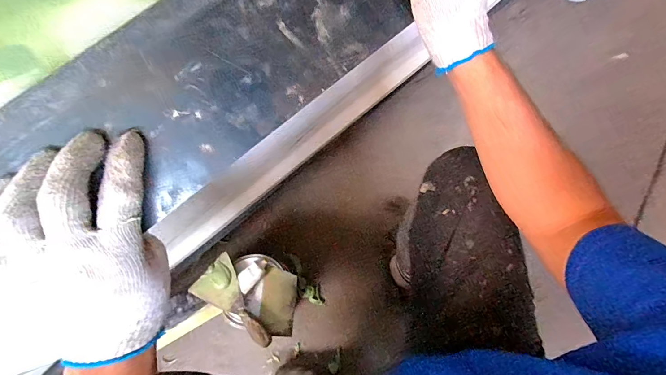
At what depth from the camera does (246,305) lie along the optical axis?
70.2 centimetres

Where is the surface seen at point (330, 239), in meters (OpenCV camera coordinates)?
(-0.004, 0.136, 0.888)

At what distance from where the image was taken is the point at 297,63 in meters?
0.265

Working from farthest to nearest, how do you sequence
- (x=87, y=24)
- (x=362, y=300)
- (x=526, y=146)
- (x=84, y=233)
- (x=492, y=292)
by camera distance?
(x=362, y=300) > (x=492, y=292) > (x=526, y=146) > (x=87, y=24) > (x=84, y=233)

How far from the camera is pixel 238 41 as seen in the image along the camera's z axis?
0.821ft

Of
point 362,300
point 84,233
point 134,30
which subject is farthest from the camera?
point 362,300

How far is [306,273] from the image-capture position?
2.823 ft

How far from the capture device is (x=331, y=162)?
2.972ft

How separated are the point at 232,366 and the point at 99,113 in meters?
0.708

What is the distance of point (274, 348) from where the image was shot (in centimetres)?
79.3

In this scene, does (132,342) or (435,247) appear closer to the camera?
(132,342)

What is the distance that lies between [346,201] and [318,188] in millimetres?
82

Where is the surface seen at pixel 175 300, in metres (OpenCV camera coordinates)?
(-0.345, 0.248, 0.769)

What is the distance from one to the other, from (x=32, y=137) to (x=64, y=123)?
20 mm

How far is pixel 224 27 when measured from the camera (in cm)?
24.5

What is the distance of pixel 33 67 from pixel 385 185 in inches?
29.14

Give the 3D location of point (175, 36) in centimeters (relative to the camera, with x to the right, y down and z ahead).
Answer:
(-10.7, -10.4, 23.7)

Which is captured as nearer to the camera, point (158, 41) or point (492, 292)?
point (158, 41)

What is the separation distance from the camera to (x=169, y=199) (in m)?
0.257

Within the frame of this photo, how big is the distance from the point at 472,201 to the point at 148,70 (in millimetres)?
379

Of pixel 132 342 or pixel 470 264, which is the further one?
pixel 470 264

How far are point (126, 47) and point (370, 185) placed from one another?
28.29 inches

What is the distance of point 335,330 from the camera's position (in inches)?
32.09
